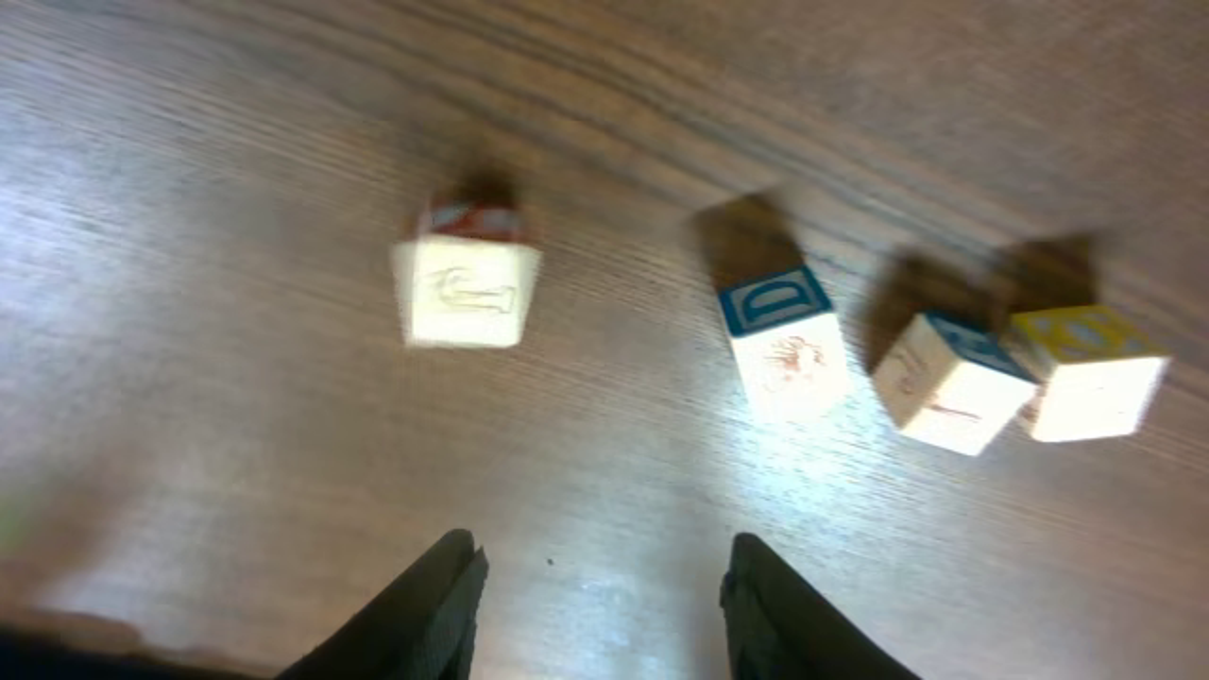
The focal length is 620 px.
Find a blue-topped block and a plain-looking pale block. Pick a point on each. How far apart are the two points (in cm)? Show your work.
Blue-topped block: at (783, 299), depth ≈ 18.0 cm
Plain-looking pale block: at (954, 388), depth ≈ 18.1 cm
Offset across the image ≈ 5.8 cm
Depth offset = 18.1 − 18.0 = 0.1 cm
Total distance = √(offset across the image² + depth offset²) = √(5.8² + 0.1²) = 5.8 cm
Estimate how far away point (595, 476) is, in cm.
24.2
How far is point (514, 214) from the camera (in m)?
0.179
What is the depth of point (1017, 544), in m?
0.266
